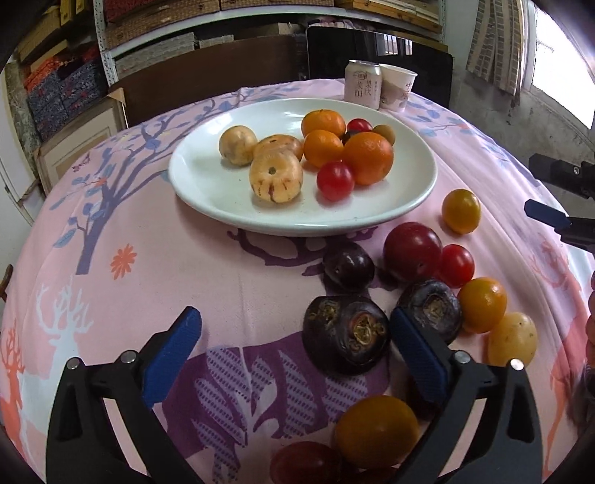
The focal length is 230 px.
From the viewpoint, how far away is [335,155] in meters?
0.18

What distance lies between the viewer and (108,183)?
236 mm

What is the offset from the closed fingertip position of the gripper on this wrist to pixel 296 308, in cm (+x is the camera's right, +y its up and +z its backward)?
(0.2, -0.2, 0.0)

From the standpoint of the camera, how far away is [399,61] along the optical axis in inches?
32.05

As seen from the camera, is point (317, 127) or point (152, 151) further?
point (152, 151)

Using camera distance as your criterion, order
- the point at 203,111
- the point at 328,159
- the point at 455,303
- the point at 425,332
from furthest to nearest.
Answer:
the point at 203,111, the point at 328,159, the point at 455,303, the point at 425,332

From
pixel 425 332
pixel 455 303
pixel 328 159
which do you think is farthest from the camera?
pixel 328 159

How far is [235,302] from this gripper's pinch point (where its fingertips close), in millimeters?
35

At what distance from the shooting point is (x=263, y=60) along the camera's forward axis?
0.78m

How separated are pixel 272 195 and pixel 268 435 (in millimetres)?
150

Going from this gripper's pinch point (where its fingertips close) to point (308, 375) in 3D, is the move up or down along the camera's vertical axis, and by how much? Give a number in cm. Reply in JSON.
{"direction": "down", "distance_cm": 3.3}

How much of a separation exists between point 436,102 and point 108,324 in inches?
65.31

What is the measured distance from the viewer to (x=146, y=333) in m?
0.12

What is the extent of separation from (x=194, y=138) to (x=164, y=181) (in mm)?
58

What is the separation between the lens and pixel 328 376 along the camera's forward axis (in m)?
0.10

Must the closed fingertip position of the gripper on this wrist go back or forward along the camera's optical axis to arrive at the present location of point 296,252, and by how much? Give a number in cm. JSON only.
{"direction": "forward", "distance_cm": 2.4}

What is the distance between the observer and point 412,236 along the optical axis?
11.7 cm

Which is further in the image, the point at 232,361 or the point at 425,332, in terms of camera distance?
the point at 232,361

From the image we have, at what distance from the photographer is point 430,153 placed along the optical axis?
17.9cm

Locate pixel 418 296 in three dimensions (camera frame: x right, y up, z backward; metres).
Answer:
(0.066, -0.027, -0.106)

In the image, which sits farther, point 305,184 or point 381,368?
point 305,184

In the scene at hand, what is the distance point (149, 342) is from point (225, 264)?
8.1 cm

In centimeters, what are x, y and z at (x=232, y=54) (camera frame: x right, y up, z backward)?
(-27.0, 83.9, -71.8)

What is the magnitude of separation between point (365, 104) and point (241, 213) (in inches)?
12.21

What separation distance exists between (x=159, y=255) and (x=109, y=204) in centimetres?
13.8

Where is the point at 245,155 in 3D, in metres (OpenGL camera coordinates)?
(-0.045, 0.084, -0.200)

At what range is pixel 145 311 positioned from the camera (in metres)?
0.13
